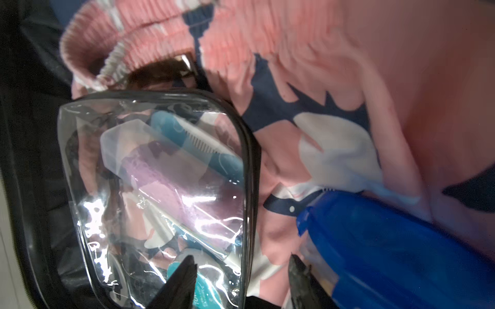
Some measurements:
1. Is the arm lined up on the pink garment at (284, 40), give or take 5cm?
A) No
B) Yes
A) No
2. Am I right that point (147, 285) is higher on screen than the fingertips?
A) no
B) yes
A) no
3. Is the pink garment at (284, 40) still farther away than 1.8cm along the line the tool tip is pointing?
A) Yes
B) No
A) Yes
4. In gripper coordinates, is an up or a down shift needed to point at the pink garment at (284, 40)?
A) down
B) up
B) up
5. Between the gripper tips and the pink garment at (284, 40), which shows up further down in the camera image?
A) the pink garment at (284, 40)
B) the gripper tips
B) the gripper tips
